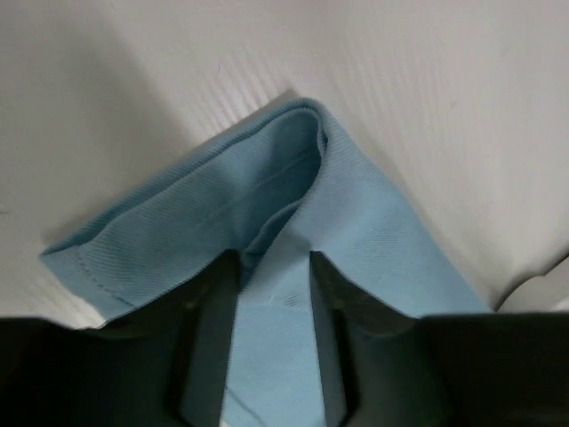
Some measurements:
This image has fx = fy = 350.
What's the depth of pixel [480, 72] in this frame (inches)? Approx. 6.8 inches.
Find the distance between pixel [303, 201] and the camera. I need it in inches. Approx. 5.8 inches.
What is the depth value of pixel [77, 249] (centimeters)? Approx. 12.6 centimeters.
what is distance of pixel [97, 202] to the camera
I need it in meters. Approx. 0.127 meters.
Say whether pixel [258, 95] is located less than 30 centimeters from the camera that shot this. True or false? True.
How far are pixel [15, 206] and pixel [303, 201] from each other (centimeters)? Approx. 10.3 centimeters.
